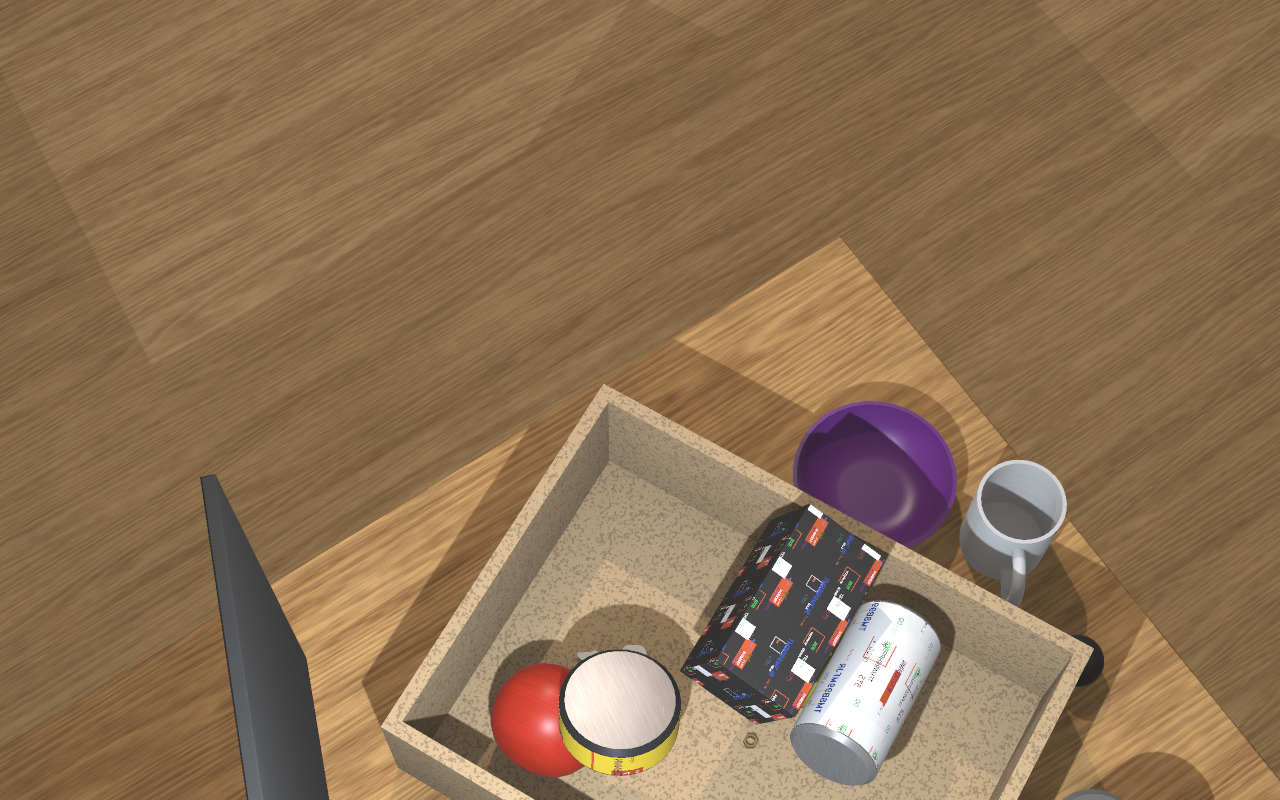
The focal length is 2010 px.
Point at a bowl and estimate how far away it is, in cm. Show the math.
Position in the image: (879, 469)
Edge pixels: (811, 426), (952, 502)
Apparent size = √((952 − 811)² + (502 − 426)²) = 160 px
Real size ≈ 12.4 cm
Distance = focal length × real size / apparent size = 2010 × 12.4 / 160 = 155.8 cm
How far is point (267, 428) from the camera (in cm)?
257.7
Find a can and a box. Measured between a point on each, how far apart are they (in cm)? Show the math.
Can: pixel (865, 693), depth ≈ 139.2 cm
Box: pixel (783, 615), depth ≈ 137.1 cm
Gap in the image plane ≈ 8.1 cm
Depth gap = 139.2 − 137.1 = 2.1 cm
Total distance = √(gap in the image plane² + depth gap²) = √(8.1² + 2.1²) = 8.4 cm
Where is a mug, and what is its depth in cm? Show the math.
Position in the image: (1016, 514)
Edge pixels: (984, 575), (1040, 465)
Apparent size = √((1040 − 984)² + (575 − 465)²) = 123 px
Real size ≈ 9.8 cm
Distance = focal length × real size / apparent size = 2010 × 9.8 / 123 = 160.1 cm
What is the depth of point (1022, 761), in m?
1.38
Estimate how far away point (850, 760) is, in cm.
138.4
